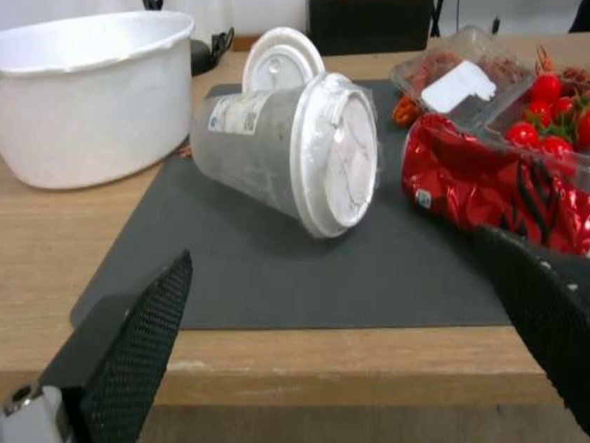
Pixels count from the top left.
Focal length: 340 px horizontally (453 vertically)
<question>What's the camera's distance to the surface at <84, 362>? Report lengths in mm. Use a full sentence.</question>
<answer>The distance between the lens and the surface at <84, 362> is 73 mm.</answer>
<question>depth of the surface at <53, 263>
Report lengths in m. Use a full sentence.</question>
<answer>Relative to the camera, the surface at <53, 263> sits at a depth of 0.26 m.</answer>
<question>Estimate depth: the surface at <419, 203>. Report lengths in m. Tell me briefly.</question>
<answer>The depth of the surface at <419, 203> is 0.26 m.</answer>
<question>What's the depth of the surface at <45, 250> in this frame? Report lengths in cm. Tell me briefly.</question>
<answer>The surface at <45, 250> sits 27 cm from the camera.</answer>
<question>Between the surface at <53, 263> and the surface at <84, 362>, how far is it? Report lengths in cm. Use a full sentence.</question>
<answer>The 3D distance between the surface at <84, 362> and the surface at <53, 263> comes to 23 cm.</answer>
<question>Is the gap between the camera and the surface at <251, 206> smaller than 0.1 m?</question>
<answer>No.</answer>
